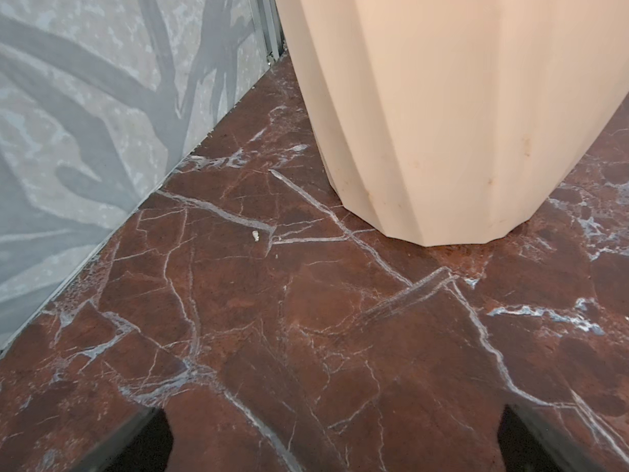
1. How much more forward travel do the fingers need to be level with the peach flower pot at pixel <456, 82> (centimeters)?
Roughly 6.5 cm ahead of the tips.
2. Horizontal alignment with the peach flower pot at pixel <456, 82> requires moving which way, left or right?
Right, that's it.
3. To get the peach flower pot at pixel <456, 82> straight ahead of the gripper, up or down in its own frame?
Move the gripper up.
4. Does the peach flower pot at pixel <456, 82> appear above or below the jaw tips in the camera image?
In the camera image, the peach flower pot at pixel <456, 82> is above the jaw tips.
